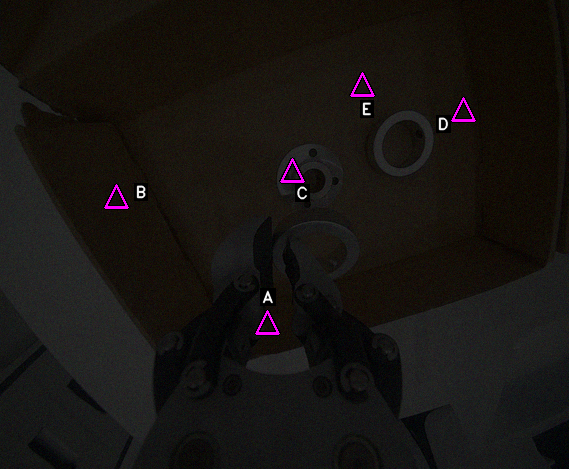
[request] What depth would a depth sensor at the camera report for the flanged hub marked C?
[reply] 0.176 meters.
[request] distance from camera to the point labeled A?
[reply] 0.204 meters.
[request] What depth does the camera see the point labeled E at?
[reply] 0.162 meters.
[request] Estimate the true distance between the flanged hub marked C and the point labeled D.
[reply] 0.154 meters.
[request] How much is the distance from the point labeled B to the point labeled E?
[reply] 0.208 meters.
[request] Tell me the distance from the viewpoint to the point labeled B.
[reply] 0.154 meters.
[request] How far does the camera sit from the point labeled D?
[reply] 0.166 meters.
